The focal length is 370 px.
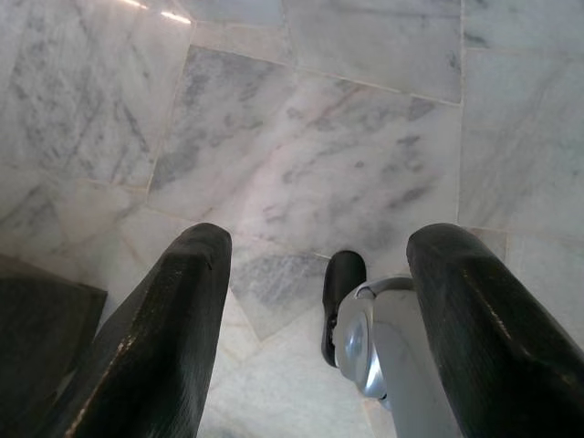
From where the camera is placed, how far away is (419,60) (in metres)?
0.663

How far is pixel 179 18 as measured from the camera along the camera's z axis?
690 mm

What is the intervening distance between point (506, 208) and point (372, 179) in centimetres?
24.1

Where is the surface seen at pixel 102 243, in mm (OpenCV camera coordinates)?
(-356, 41, 677)

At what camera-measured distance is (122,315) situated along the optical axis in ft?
0.201

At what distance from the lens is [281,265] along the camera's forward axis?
2.155 ft

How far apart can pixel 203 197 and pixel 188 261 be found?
61.7 cm

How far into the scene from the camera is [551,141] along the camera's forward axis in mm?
649

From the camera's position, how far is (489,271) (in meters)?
0.071

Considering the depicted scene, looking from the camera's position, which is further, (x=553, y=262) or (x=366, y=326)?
(x=553, y=262)

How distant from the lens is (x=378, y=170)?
0.656 metres

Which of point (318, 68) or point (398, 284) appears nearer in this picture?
point (398, 284)

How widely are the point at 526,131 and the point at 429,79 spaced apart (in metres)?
0.196

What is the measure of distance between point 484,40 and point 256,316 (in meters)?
0.644

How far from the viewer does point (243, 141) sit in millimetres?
671

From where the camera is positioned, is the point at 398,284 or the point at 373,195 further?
the point at 373,195

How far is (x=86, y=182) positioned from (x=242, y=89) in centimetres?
33.8

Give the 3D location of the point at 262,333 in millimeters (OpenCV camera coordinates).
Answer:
(-59, 199, 652)

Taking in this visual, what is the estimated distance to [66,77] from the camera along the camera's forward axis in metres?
0.696

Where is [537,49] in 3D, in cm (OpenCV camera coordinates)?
(43.5, -30.8, 65.7)

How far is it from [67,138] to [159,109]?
0.185 meters
